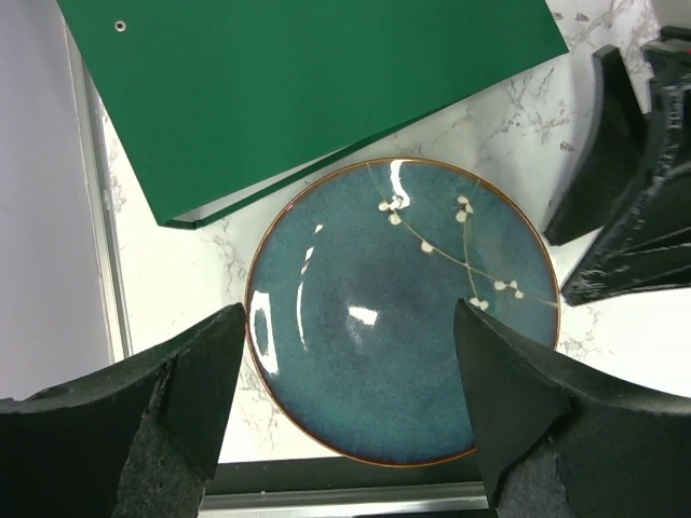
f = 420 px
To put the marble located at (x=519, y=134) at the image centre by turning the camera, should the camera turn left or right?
Right.
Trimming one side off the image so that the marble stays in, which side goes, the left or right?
Left.
